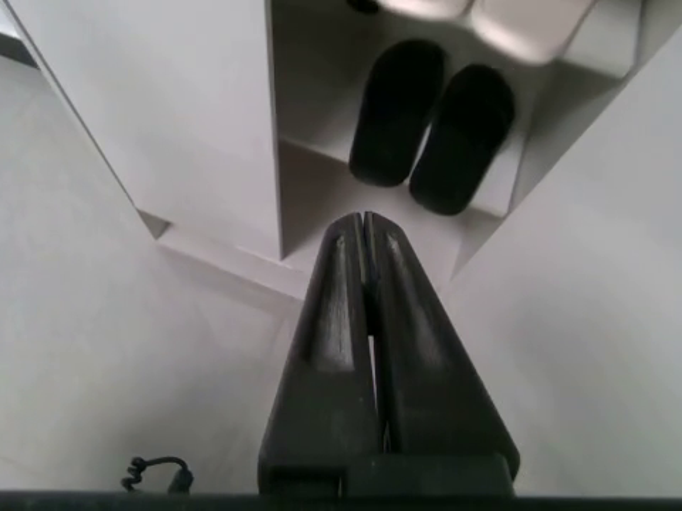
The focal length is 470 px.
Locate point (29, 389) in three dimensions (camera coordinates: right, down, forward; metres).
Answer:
(-0.559, 0.241, 0.815)

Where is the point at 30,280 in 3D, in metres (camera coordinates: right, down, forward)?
(-0.612, 0.049, 0.897)

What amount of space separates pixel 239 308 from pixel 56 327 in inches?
13.74

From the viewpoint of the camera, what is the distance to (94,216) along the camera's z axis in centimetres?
95.8

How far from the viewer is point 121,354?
84.1cm

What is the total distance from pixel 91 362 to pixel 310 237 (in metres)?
0.468

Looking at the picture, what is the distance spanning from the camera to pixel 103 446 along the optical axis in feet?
2.575

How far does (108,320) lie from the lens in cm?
86.5

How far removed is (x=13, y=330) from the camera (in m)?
0.856

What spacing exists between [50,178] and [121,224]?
0.214 metres

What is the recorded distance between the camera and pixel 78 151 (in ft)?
3.254

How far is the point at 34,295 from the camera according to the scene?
34.79 inches

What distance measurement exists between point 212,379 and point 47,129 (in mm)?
689

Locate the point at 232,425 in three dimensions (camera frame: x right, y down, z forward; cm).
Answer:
(-18.8, 29.3, 79.8)

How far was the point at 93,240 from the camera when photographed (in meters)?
0.936

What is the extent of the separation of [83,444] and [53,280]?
1.061ft

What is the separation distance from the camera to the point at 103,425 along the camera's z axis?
79.8 cm

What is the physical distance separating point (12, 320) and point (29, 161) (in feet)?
1.219
